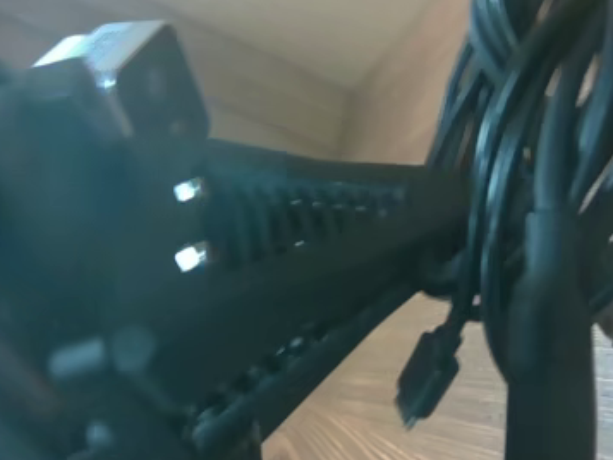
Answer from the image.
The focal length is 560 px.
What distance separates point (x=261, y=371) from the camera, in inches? 4.6
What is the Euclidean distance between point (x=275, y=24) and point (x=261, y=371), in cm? 79.5
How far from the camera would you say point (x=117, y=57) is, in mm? 162
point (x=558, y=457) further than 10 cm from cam No
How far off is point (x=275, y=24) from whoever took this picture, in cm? 83.8
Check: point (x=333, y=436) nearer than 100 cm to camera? Yes
